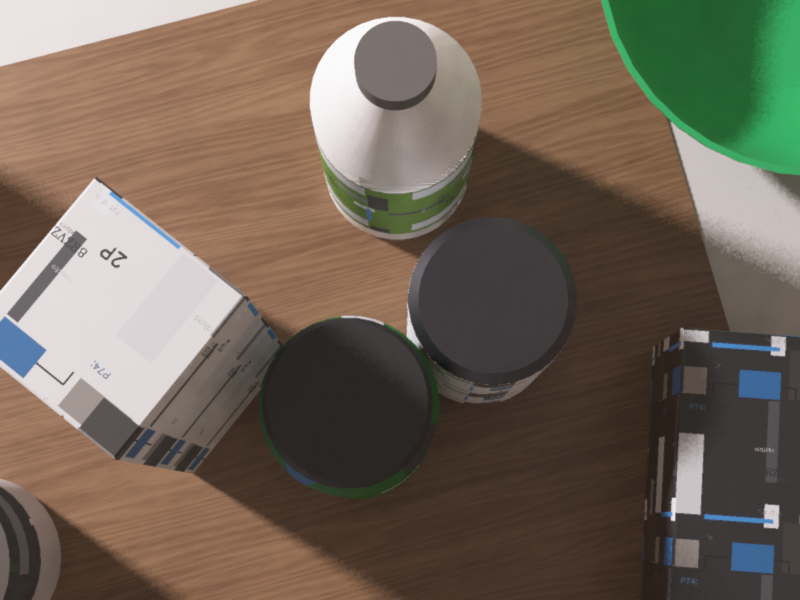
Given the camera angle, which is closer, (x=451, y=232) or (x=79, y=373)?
(x=79, y=373)

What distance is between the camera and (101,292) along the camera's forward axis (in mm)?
526

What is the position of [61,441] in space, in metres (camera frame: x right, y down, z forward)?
(-0.156, 0.065, 0.714)

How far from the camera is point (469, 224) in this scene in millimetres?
605

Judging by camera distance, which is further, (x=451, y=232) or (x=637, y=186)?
(x=637, y=186)

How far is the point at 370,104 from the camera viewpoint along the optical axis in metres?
0.575

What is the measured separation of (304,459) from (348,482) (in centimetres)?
1.8

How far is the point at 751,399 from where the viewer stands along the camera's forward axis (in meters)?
0.639

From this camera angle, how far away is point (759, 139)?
710 mm

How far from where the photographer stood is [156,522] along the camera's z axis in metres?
0.709

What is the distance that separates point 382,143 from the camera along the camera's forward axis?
23.12 inches

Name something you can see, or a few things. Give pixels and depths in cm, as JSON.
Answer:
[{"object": "bottle", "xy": [396, 125], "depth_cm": 57.9}, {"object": "box", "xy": [132, 335], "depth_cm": 52.4}]

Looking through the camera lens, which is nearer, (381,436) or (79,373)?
(79,373)

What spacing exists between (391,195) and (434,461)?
147 mm

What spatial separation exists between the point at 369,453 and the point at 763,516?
6.82 inches

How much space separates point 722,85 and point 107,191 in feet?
1.076

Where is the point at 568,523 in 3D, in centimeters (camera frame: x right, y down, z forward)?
(7.7, 10.2, 70.8)

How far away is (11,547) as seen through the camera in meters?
0.620
